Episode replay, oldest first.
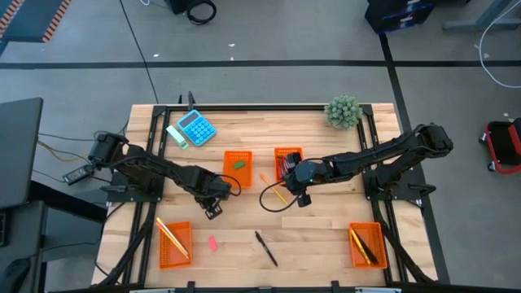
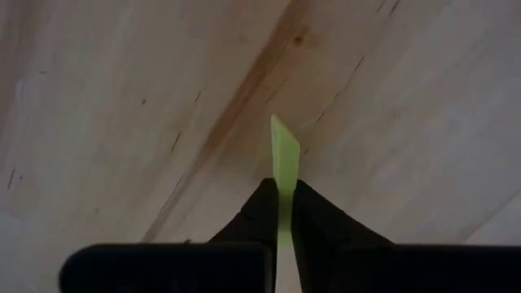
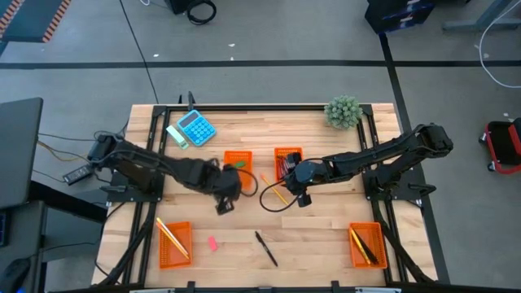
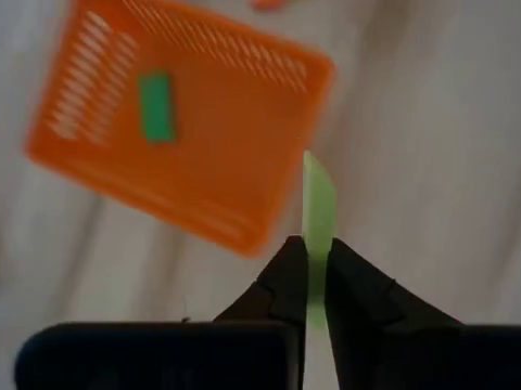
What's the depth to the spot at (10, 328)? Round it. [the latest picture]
0.28 m

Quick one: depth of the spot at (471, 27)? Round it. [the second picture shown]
0.10 m

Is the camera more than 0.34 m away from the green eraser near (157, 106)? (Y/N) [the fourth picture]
N

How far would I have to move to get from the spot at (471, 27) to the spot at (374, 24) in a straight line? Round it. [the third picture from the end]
0.04 m

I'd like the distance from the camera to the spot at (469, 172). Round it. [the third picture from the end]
0.13 m

